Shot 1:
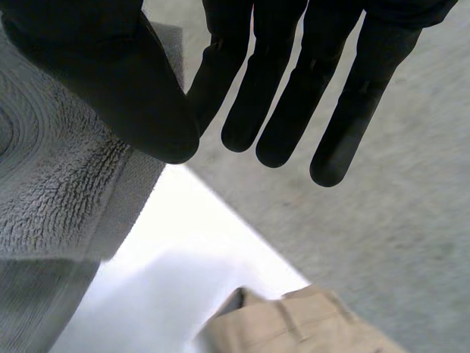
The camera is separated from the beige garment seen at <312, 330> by 13.5 inches.
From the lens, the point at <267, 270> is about 24.9 inches away.
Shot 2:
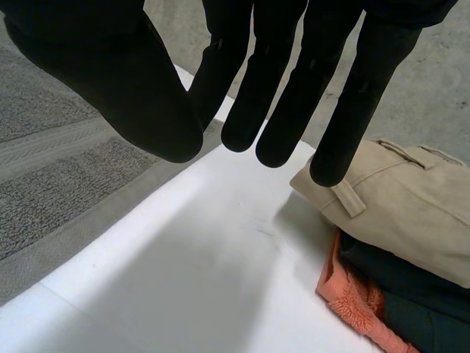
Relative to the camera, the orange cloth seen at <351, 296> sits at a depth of 9.7 inches.
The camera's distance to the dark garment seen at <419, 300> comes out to 9.3 inches.
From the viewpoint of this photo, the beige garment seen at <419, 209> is 8.4 inches away.
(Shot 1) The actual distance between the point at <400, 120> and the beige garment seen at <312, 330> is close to 17.1 inches.
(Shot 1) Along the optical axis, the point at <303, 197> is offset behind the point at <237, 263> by 3.9 inches.
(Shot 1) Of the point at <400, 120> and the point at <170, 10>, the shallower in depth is the point at <400, 120>.
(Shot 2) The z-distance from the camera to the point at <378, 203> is 8.7 inches.
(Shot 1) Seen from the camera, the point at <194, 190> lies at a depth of 26.8 inches.
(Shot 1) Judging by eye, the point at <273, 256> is 27.8 inches from the camera.
